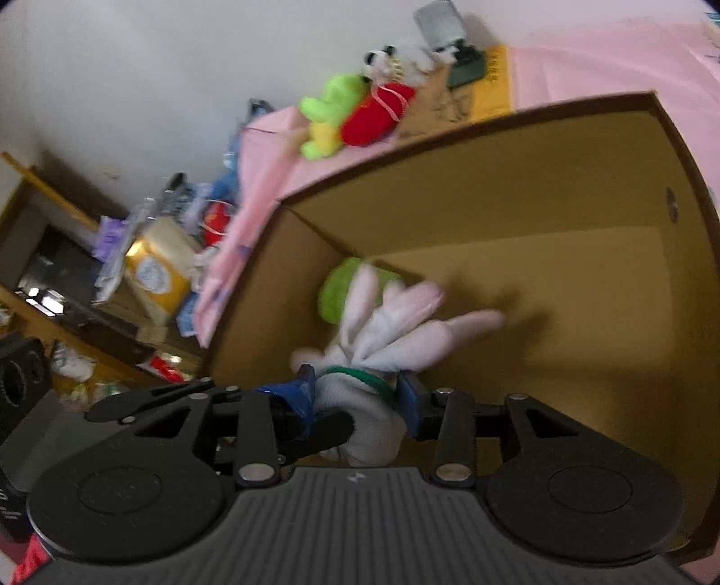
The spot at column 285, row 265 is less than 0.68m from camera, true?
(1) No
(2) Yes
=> 2
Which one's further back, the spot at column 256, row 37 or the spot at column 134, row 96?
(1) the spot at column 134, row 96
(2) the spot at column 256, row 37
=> 1
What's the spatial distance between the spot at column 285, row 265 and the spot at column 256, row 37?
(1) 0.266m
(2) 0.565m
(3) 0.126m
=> 2
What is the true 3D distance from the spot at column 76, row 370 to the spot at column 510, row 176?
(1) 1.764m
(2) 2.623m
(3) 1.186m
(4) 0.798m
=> 2
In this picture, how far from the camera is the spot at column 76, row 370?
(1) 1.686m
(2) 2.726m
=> 1
